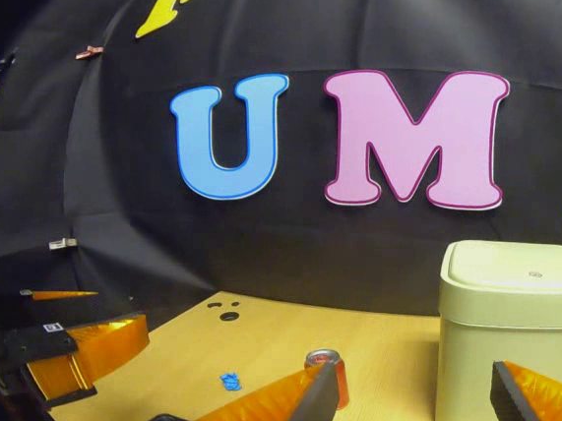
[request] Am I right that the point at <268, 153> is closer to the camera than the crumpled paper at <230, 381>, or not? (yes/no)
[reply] No.
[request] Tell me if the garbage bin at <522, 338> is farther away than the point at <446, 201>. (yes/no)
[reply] No.
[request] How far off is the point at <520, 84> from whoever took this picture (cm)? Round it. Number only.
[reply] 42
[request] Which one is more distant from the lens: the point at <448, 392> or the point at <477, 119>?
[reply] point at <477, 119>
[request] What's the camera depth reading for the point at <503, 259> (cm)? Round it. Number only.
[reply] 31
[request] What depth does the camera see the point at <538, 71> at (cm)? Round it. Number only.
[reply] 39
